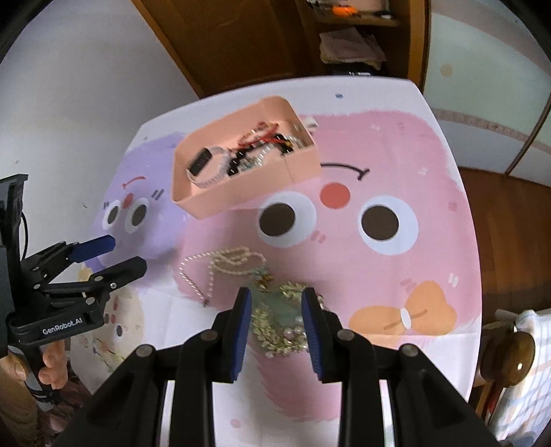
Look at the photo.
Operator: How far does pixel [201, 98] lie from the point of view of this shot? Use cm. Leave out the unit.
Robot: 139.3
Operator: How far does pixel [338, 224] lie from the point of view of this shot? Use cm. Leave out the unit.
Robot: 22.0
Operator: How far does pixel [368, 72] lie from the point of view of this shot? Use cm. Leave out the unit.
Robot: 74.2
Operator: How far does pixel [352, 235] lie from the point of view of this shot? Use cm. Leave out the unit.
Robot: 21.1
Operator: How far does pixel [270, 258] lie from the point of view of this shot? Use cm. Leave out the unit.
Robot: 22.4
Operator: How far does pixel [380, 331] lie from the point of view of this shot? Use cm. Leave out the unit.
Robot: 16.3
